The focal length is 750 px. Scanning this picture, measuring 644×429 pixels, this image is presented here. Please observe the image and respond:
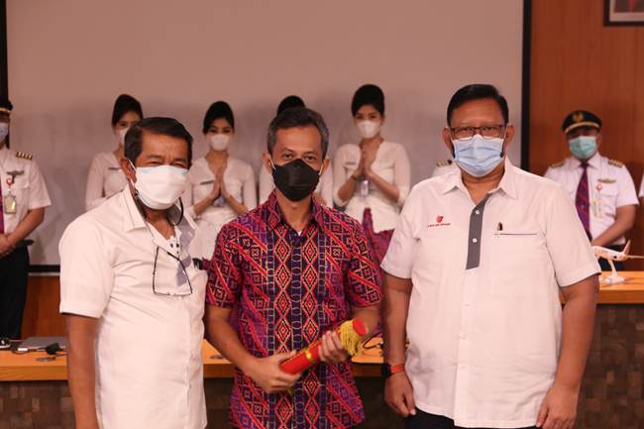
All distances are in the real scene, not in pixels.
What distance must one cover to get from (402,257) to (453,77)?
3.50 metres

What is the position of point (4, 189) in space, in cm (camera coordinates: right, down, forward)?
(-200, -16, 475)

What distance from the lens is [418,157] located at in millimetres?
5332

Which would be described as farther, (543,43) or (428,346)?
(543,43)

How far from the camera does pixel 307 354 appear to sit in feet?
5.65

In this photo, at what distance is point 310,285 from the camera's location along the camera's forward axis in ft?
5.98

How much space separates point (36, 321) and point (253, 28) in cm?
256

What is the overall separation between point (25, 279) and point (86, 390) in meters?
3.41

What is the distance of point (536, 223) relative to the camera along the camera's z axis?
1.91 m

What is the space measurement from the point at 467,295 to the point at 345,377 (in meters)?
0.37

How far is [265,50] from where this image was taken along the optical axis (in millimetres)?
5266

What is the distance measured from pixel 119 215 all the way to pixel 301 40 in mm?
3714

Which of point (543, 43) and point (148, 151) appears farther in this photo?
point (543, 43)

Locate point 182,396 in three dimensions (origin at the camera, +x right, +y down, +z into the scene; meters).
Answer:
(-0.33, 0.43, 1.79)

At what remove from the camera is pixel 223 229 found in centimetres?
186

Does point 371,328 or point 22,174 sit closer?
point 371,328

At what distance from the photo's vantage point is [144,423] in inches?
68.2

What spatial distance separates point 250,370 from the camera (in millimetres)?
1777

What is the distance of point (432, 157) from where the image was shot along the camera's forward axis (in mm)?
5332

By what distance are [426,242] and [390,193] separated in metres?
2.60

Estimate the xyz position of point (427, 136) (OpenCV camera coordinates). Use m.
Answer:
(0.75, -0.55, 5.32)
